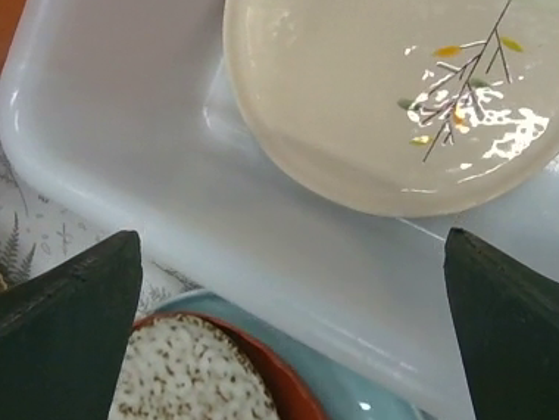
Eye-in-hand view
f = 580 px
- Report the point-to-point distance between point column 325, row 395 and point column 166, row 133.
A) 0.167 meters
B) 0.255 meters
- A
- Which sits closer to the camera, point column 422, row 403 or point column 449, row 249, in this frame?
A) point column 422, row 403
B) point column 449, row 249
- B
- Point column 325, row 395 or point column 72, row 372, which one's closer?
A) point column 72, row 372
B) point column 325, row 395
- A
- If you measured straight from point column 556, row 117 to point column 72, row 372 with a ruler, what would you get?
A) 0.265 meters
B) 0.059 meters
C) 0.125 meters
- A
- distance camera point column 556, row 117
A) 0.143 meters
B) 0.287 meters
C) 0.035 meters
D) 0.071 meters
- B
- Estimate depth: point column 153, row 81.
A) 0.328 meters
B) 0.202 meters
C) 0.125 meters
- A
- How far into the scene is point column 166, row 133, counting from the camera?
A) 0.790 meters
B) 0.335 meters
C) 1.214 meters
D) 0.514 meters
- B
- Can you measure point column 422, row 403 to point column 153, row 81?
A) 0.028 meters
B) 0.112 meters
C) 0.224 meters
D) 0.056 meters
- C
